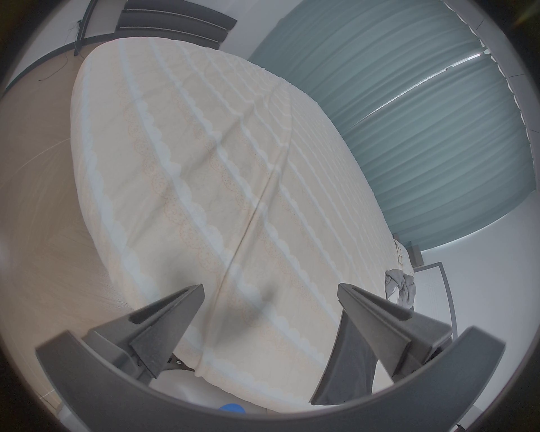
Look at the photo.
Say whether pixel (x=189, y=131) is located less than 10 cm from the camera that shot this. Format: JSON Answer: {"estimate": false}
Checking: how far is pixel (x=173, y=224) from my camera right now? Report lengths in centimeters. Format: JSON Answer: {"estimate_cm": 12.0}
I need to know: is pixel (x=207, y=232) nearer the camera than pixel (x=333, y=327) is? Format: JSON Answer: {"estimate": true}
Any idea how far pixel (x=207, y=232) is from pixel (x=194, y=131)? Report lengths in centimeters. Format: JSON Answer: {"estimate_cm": 13.6}
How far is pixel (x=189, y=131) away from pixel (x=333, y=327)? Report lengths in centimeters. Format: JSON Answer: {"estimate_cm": 37.8}
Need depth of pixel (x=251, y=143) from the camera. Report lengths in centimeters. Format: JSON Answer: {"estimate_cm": 23.0}
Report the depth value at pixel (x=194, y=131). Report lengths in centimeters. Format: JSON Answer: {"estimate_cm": 16.4}
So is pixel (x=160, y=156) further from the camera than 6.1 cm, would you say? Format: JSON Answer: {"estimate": true}
